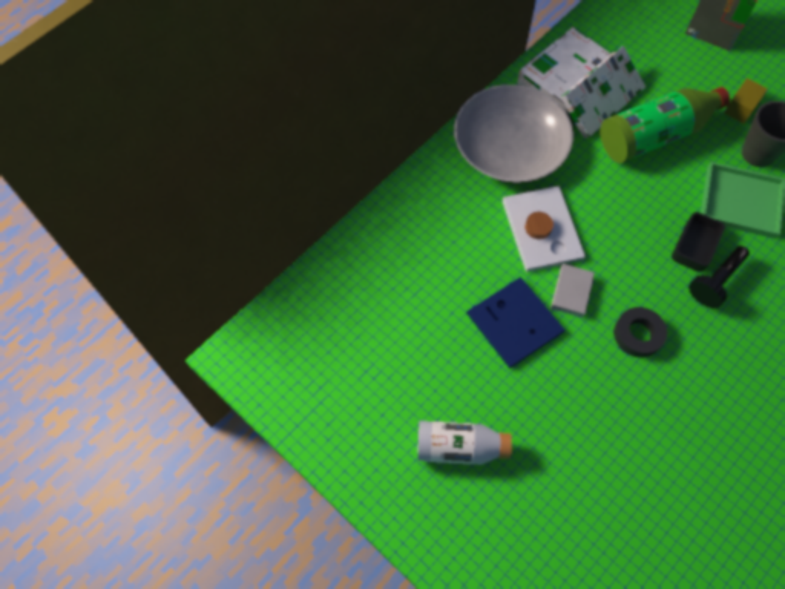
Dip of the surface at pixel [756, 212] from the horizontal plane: 0 deg
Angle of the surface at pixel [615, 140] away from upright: 1 deg
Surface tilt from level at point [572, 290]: 0 deg
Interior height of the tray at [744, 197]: 1.1 cm
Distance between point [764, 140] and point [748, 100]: 10.1 cm
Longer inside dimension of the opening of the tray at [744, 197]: 9.8 cm
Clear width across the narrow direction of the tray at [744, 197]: 8.7 cm
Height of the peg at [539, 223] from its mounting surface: 1.3 cm
